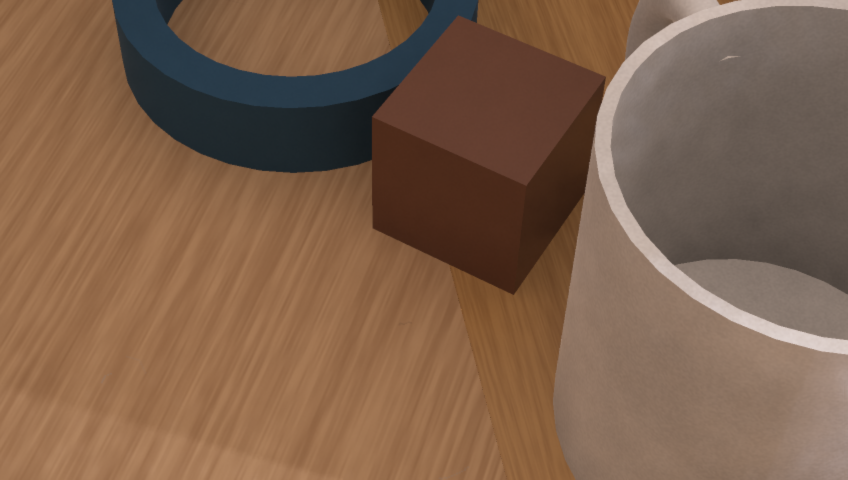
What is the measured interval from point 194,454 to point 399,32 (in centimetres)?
14.5

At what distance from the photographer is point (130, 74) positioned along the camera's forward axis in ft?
1.329

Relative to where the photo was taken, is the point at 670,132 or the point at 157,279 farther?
the point at 157,279

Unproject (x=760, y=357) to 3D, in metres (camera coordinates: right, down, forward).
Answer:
(0.058, 0.020, 0.264)

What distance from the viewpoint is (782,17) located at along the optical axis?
314 mm

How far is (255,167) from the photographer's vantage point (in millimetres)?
395

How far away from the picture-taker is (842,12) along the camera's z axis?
1.022ft

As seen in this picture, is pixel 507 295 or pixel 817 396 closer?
pixel 817 396

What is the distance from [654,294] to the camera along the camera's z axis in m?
0.272

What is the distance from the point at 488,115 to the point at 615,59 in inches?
3.28

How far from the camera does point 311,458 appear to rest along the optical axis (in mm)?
342

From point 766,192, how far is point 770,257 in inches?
0.94

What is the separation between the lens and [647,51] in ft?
0.990

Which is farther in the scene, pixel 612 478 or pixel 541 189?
pixel 541 189

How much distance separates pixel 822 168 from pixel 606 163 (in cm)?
8.5

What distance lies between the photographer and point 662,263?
0.268m

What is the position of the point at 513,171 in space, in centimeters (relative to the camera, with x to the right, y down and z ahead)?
(2.0, -1.5, 34.3)
